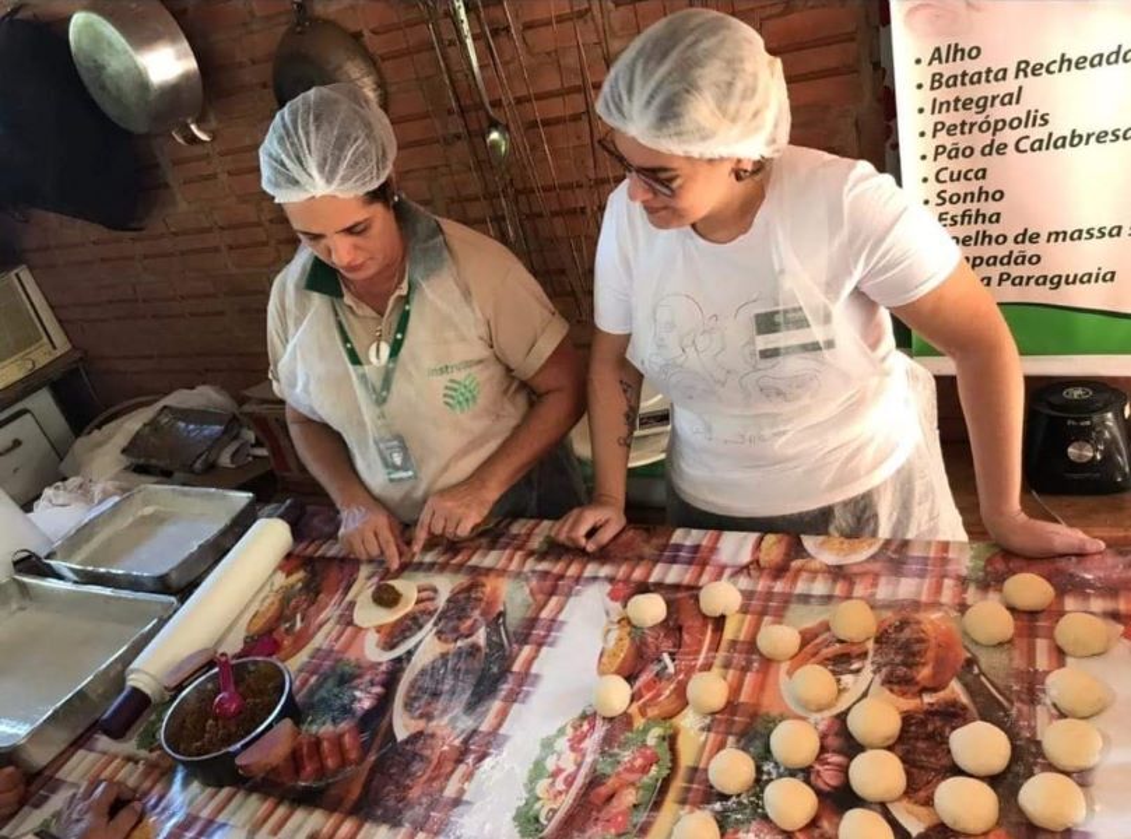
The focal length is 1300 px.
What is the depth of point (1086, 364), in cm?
264.4
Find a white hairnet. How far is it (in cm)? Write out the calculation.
Pixel: (699, 90)
Edge pixels: (608, 73), (789, 105)
Size in pixels = √((789 − 608)² + (105 − 73)²) = 184 px
Physical size ≈ 22.8 cm
Distance = focal length × physical size / size in pixels = 1300 × 22.8 / 184 = 161.1 cm
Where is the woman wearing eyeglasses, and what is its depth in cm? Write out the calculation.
Pixel: (780, 316)
Edge pixels: (617, 60), (940, 539)
Size in pixels = √((940 − 617)² + (539 − 60)²) = 578 px
Physical size ≈ 77.8 cm
Distance = focal length × physical size / size in pixels = 1300 × 77.8 / 578 = 175.0 cm
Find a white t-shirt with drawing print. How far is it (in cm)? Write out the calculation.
Pixel: (779, 333)
Edge pixels: (734, 515), (824, 154)
Size in pixels = √((824 − 734)² + (515 − 154)²) = 372 px
Physical size ≈ 51.2 cm
Distance = focal length × physical size / size in pixels = 1300 × 51.2 / 372 = 178.9 cm
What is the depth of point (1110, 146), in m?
2.351
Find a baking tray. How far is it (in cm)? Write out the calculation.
Pixel: (155, 537)
Edge pixels: (49, 565), (253, 509)
Size in pixels = √((253 − 49)² + (565 − 509)²) = 212 px
Physical size ≈ 35.4 cm
Distance = focal length × physical size / size in pixels = 1300 × 35.4 / 212 = 217.1 cm
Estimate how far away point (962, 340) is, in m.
1.678
